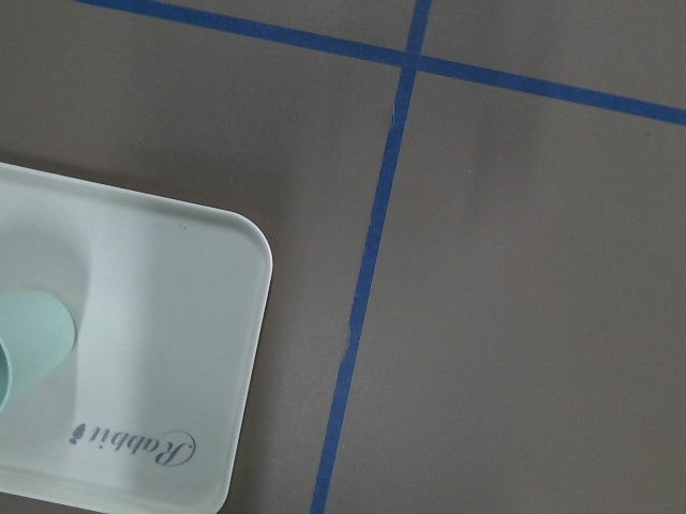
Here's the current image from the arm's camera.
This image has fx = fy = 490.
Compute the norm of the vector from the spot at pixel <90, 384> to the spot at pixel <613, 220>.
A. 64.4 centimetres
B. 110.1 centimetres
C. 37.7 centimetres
C
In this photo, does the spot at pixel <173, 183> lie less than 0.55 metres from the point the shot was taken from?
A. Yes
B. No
A
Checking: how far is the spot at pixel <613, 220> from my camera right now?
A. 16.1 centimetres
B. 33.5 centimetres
B
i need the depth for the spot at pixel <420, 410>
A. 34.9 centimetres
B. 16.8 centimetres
A
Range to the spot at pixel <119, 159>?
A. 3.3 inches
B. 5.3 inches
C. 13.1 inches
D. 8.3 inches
C
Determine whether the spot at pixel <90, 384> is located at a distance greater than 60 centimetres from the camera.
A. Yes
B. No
B
